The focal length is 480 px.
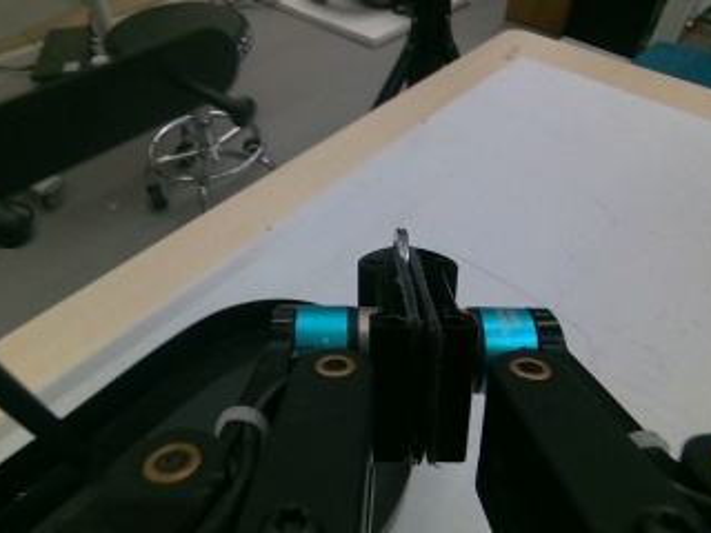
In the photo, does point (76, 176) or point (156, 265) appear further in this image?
point (76, 176)

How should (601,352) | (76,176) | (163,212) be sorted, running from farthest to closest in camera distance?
1. (76,176)
2. (163,212)
3. (601,352)

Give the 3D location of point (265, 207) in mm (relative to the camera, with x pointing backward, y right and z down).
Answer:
(-420, -78, -51)

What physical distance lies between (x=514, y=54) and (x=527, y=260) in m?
0.38

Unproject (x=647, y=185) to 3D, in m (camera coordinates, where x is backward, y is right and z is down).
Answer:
(-0.410, 0.250, -0.069)

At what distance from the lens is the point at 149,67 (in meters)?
0.15

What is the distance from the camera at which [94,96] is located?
14.4cm

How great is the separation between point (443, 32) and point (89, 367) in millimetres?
1348

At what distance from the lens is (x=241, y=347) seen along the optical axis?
30.1 centimetres

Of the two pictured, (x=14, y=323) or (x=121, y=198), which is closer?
(x=14, y=323)

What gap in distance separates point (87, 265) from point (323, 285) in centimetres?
110.6

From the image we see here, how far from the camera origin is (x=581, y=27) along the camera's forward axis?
6.522 ft

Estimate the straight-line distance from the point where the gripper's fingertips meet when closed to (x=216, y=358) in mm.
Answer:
211

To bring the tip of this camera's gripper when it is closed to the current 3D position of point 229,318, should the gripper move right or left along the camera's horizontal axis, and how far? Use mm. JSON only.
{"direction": "left", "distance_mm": 85}

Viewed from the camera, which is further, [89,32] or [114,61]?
[89,32]

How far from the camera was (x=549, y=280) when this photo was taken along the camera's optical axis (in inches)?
13.41

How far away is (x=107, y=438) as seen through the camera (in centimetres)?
26.2

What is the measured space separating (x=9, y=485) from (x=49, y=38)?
2310mm

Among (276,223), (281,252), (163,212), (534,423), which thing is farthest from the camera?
(163,212)

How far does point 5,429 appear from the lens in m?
0.29

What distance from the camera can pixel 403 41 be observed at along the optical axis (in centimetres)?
205.6

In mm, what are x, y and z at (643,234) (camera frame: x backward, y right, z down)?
(-370, 222, -25)

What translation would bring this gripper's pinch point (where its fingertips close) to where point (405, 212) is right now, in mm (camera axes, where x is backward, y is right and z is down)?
(-274, 30, -51)

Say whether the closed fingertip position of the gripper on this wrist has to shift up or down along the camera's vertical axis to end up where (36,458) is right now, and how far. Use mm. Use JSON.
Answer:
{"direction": "down", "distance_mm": 89}

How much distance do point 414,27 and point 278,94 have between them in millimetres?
598

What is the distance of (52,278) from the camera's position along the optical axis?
1196mm

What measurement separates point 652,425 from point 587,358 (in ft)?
0.16
